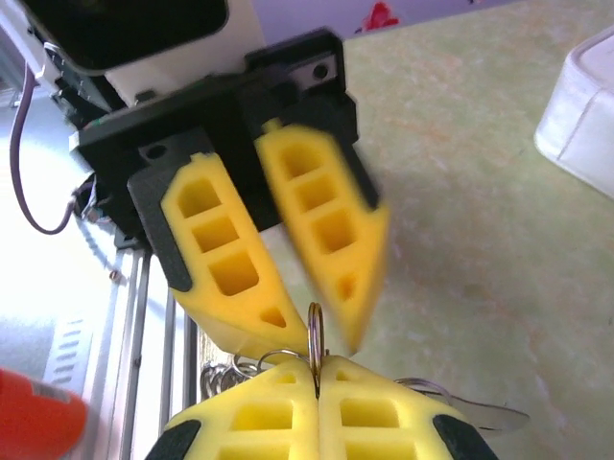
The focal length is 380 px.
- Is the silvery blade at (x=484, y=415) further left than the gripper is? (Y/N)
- N
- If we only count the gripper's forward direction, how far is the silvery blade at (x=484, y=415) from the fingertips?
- 116 mm
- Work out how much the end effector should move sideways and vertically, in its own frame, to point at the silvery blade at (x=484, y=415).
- right 124 mm and down 159 mm
